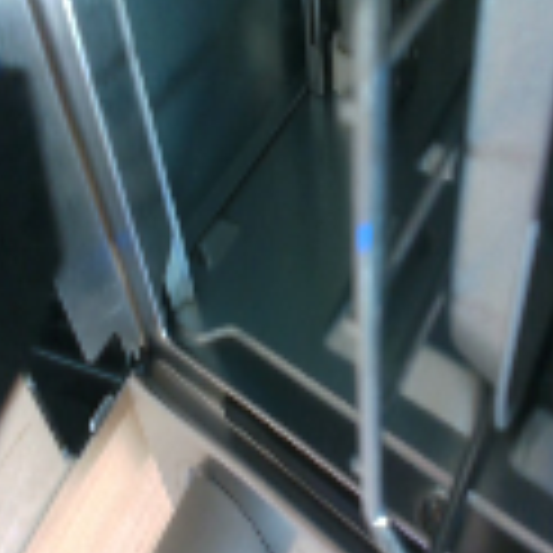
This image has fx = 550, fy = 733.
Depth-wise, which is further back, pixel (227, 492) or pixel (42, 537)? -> pixel (42, 537)
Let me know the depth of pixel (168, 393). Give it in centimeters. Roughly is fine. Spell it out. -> fifteen centimetres
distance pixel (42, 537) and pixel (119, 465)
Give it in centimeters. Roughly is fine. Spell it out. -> three centimetres
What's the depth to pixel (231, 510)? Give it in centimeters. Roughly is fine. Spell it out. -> fifteen centimetres
